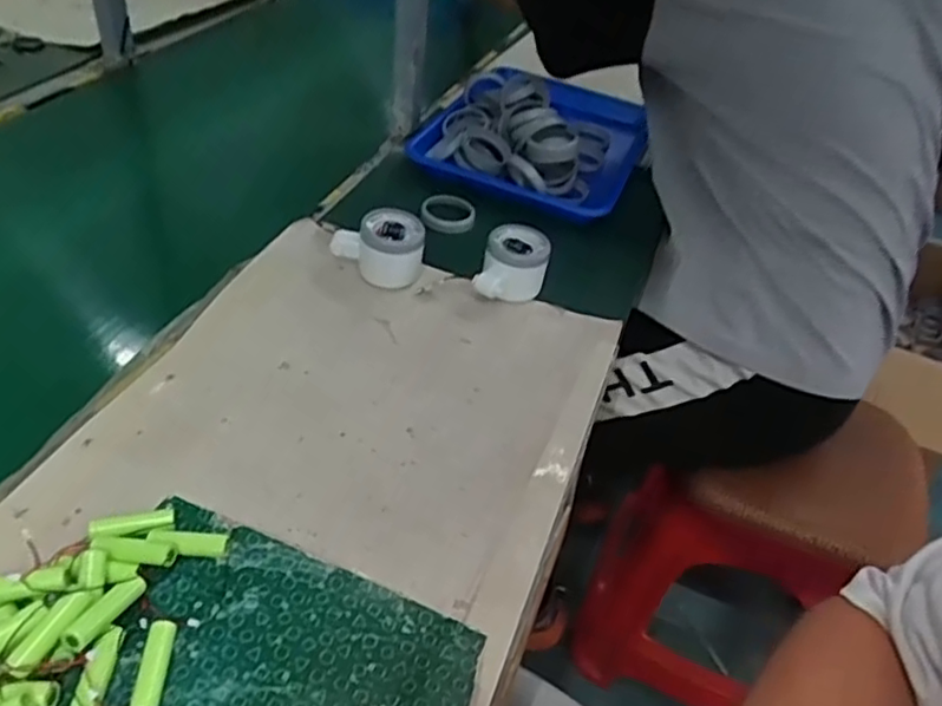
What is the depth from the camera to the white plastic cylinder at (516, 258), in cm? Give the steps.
Edges: (528, 226), (500, 300)
Real span across the view ≈ 7.5 cm
Span in the image = √((528 − 500)² + (300 − 226)²) = 79 px
Focal length ≈ 730 px
Distance from the camera = focal length × real span / span in the image = 730 × 7.5 / 79 = 69.3 cm
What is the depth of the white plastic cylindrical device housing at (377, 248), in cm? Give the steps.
Edges: (329, 245), (425, 245)
Real span across the view ≈ 9.0 cm
Span in the image = 425 − 329 = 96 px
Distance from the camera = focal length × real span / span in the image = 730 × 9.0 / 96 = 68.4 cm
